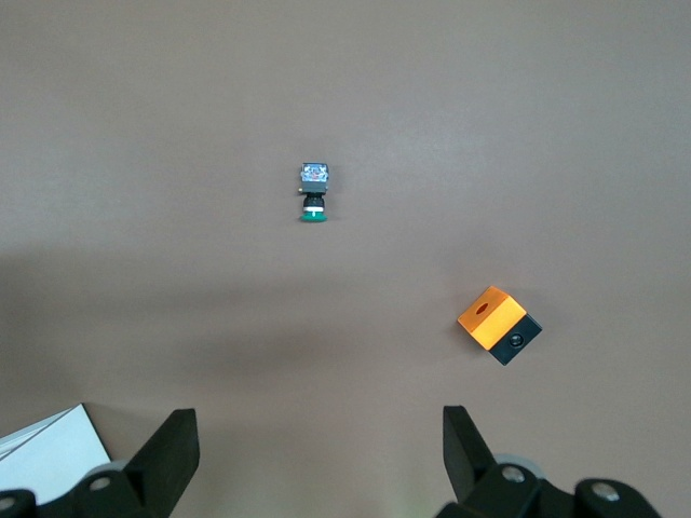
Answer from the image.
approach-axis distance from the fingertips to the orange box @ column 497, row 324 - 37 cm
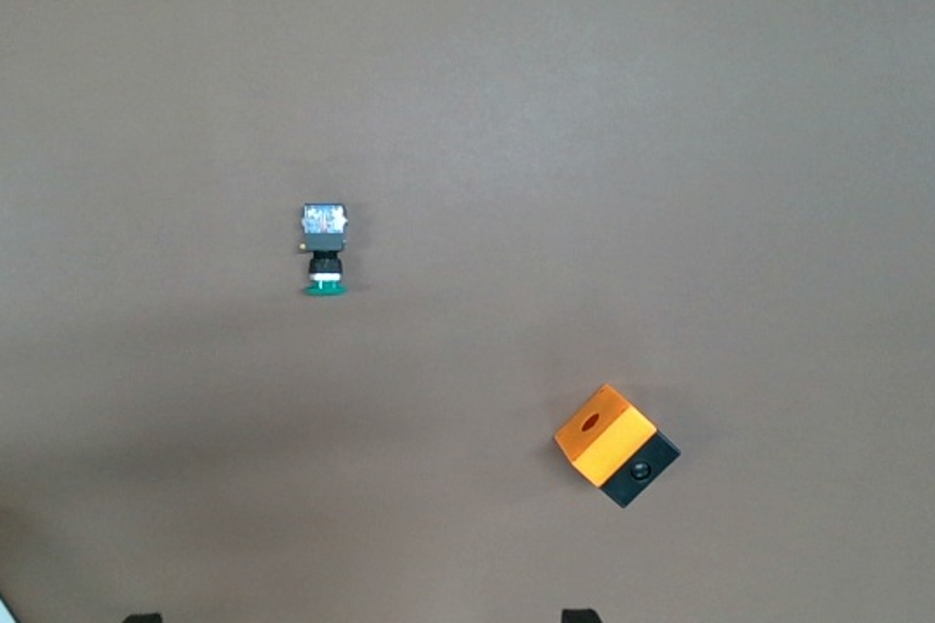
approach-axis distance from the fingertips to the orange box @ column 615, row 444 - 40 cm
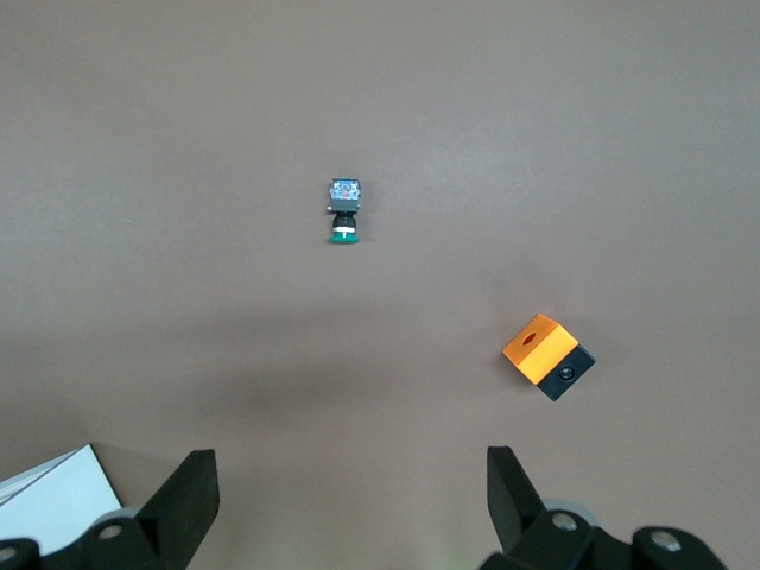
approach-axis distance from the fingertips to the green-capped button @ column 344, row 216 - 43 cm
